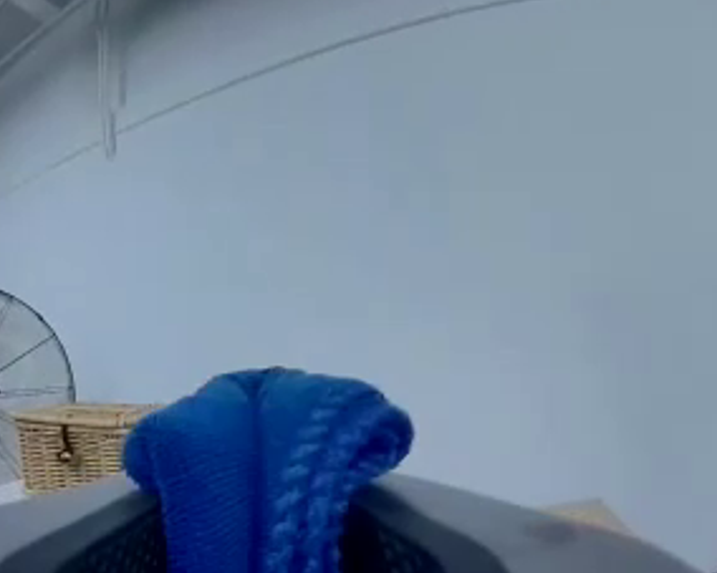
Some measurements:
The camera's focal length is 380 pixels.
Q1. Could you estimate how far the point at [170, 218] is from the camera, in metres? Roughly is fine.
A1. Roughly 1.29 metres.

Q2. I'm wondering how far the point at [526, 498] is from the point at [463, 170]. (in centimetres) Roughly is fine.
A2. Around 91 centimetres.

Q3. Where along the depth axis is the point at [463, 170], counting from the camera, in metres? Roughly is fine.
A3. The camera is 1.11 metres from the point at [463, 170].

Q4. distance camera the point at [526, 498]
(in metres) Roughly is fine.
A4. About 0.95 metres from the camera.

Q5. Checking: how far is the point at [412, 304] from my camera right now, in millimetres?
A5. It's about 1080 millimetres away.

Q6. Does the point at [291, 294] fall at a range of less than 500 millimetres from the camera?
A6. No

